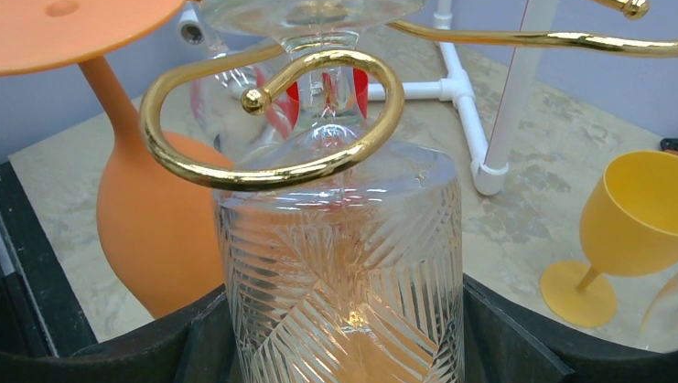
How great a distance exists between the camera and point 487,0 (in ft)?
2.098

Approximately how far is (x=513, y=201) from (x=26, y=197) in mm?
643

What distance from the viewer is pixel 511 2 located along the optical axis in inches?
23.99

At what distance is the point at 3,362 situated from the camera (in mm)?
42

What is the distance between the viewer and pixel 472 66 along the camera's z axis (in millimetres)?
674

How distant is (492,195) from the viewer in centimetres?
48.9

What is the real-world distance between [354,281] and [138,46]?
0.717 meters

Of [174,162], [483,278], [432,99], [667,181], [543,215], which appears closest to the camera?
[174,162]

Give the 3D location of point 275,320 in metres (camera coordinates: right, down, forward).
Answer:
(-0.013, 0.028, 0.085)

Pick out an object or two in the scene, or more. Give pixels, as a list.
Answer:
- clear wine glass (339, 237)

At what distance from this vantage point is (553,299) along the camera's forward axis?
1.288ft

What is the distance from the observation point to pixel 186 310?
9.9 cm

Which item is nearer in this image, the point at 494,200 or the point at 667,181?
the point at 667,181

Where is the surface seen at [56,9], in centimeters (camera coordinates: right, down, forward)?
(-7.9, -5.1, 11.5)

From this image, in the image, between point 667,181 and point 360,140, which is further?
point 667,181

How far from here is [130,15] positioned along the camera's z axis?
0.355 feet

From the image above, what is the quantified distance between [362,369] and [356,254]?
0.089 ft

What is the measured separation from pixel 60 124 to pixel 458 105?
2.045ft
